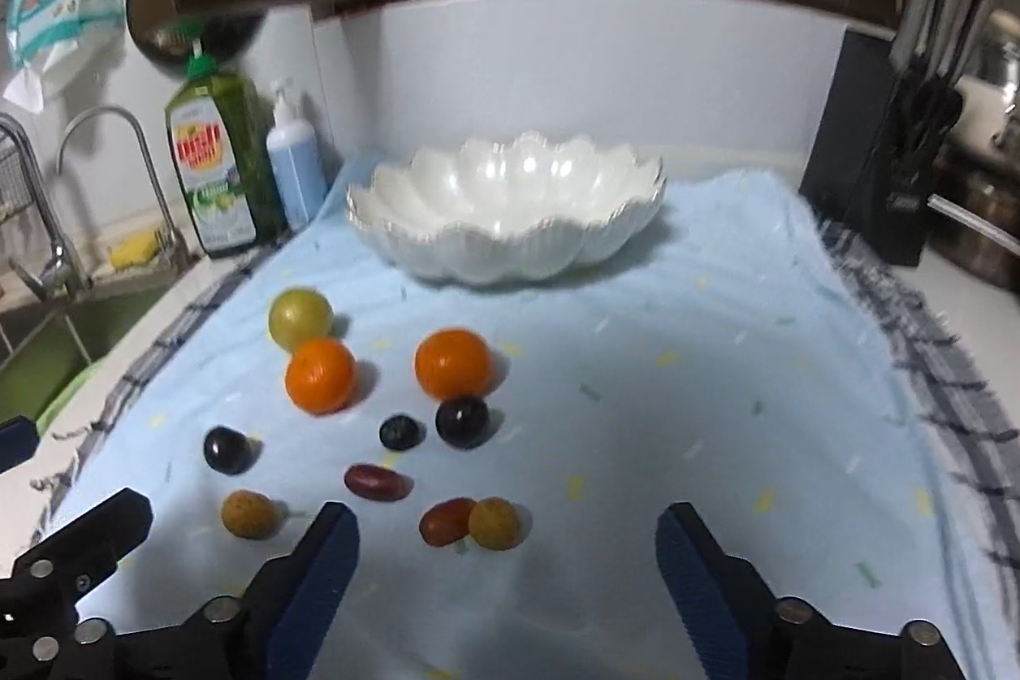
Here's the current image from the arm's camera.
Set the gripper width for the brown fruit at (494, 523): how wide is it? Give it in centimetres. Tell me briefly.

Around 2.3 centimetres across.

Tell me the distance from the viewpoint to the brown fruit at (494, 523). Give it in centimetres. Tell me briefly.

Approximately 20.3 centimetres.

